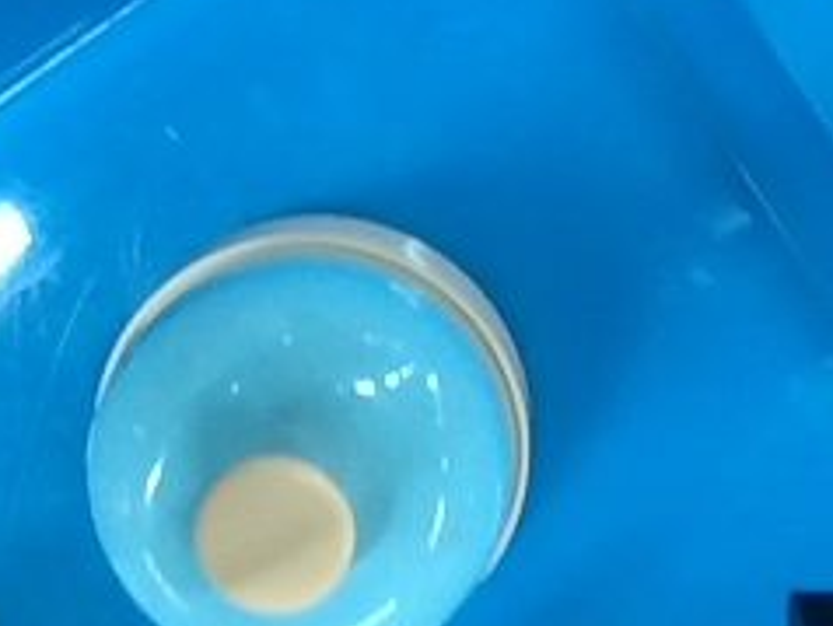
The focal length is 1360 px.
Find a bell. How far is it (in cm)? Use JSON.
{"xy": [306, 466], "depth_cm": 16.5}
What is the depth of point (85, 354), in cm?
20.8
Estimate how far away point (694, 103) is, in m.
0.20
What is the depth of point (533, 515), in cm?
20.9
